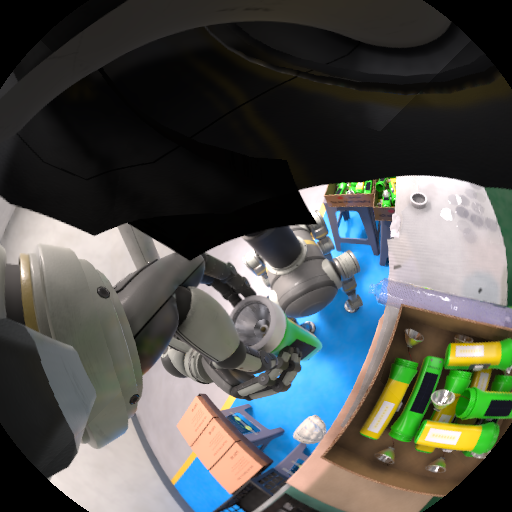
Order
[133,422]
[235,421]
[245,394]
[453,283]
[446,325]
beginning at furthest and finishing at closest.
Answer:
1. [133,422]
2. [235,421]
3. [453,283]
4. [446,325]
5. [245,394]

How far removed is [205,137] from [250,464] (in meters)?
0.910

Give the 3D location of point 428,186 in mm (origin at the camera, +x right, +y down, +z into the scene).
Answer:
(492, -198, 333)

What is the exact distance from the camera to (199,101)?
3.6cm

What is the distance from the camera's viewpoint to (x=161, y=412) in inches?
49.74

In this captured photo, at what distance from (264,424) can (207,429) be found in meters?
0.466

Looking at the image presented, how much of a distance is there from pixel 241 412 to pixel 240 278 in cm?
115.6

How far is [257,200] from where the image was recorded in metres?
0.019

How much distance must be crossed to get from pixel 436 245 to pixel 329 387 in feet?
3.059

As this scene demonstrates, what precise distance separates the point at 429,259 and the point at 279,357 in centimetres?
37.3

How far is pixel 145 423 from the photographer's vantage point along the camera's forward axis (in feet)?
4.101

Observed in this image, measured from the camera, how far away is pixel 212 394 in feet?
3.799

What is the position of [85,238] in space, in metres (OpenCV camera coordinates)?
(-2.210, -0.227, 1.655)

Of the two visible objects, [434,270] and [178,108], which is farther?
[434,270]

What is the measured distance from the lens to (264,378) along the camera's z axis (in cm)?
14.6

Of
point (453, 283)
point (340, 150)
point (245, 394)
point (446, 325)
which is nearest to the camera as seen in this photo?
point (340, 150)

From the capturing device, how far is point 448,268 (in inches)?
8.95

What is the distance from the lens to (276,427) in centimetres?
78.1

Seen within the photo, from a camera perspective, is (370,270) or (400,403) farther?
(370,270)

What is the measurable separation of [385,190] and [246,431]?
1.374 meters

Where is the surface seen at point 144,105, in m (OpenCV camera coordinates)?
(-0.033, -0.044, 0.034)

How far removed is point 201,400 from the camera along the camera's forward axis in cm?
70.3
